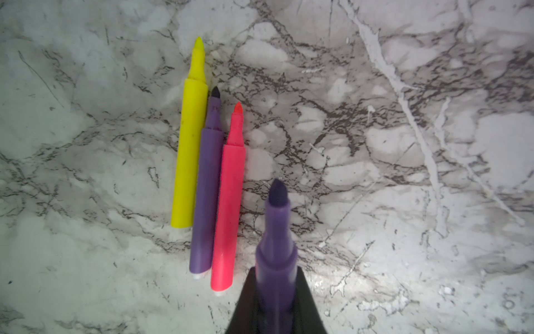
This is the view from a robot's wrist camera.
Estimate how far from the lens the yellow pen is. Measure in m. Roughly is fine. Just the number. 0.12
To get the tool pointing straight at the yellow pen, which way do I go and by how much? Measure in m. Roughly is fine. 0.06 left / 0.05 up
